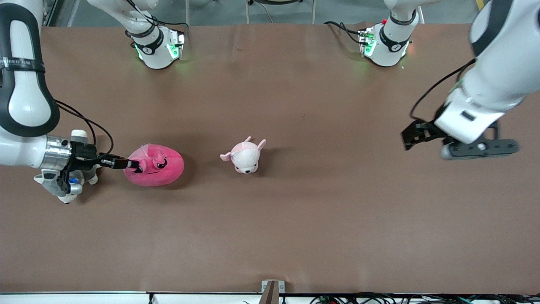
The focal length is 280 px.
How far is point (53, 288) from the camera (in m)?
0.969
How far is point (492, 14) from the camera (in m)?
0.405
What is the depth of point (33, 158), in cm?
63.7
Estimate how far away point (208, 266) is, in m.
0.994
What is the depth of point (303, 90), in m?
1.242
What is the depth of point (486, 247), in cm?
99.1
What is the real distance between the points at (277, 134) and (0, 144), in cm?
83.8
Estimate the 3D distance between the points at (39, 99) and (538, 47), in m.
0.827
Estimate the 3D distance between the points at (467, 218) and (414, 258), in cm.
26.0
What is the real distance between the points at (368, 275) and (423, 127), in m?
0.632
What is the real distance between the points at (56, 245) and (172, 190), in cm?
45.0
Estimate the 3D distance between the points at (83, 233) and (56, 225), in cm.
11.4
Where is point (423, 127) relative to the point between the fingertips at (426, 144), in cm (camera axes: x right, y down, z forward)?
-5.8, -3.2, -9.4
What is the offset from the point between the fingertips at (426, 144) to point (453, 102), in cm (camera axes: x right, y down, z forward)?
-6.3, -6.4, -19.2
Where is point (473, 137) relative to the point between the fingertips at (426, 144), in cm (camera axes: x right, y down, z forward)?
-4.3, -0.6, -21.0
